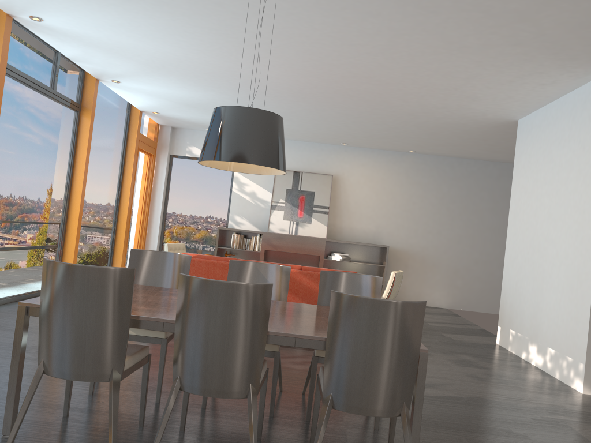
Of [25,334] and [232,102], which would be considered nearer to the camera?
[25,334]

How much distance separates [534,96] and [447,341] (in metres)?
3.30

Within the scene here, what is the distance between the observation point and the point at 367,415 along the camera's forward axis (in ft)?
8.16

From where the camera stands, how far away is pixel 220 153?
3.03 m

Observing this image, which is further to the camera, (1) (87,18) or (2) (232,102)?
(2) (232,102)

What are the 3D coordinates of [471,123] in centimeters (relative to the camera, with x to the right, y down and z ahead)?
(266, -141, 771)

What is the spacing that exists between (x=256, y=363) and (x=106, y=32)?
441 centimetres

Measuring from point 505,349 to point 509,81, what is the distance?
3436 millimetres

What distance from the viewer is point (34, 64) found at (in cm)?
623

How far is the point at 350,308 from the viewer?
8.06 ft

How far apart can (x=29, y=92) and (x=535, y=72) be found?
5.76 meters

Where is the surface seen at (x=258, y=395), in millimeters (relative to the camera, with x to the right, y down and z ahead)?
(-271, 1323, 3782)

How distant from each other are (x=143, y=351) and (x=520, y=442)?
2536 mm

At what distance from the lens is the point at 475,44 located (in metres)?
4.75

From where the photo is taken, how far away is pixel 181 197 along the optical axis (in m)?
10.9

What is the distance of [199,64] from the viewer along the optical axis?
6294mm

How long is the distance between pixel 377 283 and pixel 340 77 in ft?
10.3

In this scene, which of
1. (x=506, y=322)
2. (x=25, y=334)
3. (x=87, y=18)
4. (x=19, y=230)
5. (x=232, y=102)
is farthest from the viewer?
(x=232, y=102)

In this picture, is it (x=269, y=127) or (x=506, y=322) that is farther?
(x=506, y=322)

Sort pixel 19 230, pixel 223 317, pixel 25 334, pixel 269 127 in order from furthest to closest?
1. pixel 19 230
2. pixel 269 127
3. pixel 25 334
4. pixel 223 317

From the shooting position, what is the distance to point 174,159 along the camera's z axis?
10926mm

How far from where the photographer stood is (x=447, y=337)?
7190mm

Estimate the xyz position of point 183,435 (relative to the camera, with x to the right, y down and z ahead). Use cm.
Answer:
(-64, 126, 294)
